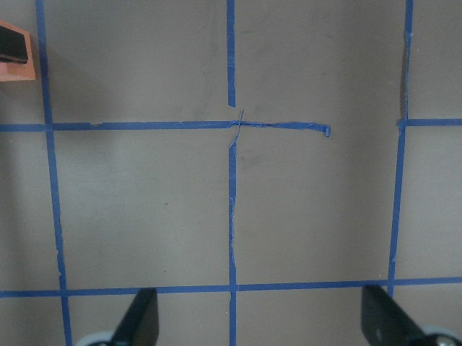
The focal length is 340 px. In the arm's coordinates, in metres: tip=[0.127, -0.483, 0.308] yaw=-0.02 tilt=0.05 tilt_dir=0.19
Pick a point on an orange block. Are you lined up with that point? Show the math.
Orange block: at (11, 71)
Where the gripper would land: (232, 195)
Offset right in the image ≈ -0.249 m
Offset up in the image ≈ 0.160 m
Image right, in the arm's axes = (cos(yaw), sin(yaw)) = (cos(-0.02), sin(-0.02)) = (1.000, -0.020)
Image up, in the arm's axes = (-sin(yaw), cos(yaw)) = (0.020, 1.000)
Move = offset right * image right + offset up * image up = -0.249 * (1.000, -0.020) + 0.160 * (0.020, 1.000) = (-0.246, 0.165) m
Target = tip + move = (0.127, -0.483) + (-0.246, 0.165) = (-0.119, -0.318) m
Length of the move = sqrt((-0.246)^2 + 0.165^2) = 0.296 m
Lined up (within 0.02 m)? 0.296 >= 0.02, so no
